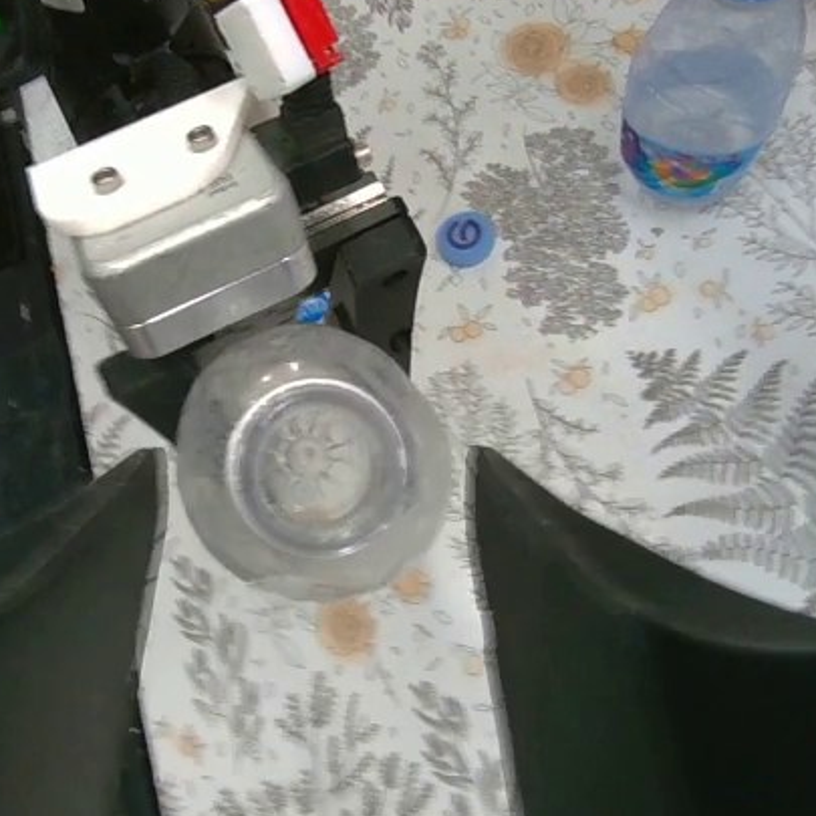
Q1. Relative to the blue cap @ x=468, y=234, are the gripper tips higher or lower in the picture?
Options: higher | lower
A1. lower

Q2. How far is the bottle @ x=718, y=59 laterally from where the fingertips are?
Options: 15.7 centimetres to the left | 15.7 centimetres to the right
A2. 15.7 centimetres to the right

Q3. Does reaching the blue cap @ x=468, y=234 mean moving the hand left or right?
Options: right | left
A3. right

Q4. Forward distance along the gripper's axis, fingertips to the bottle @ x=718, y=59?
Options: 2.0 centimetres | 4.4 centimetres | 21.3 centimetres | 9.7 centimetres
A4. 21.3 centimetres

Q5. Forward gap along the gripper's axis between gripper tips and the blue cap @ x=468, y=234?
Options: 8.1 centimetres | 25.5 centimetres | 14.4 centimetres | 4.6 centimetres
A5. 25.5 centimetres

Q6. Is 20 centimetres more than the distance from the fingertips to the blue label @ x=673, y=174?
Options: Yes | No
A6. No

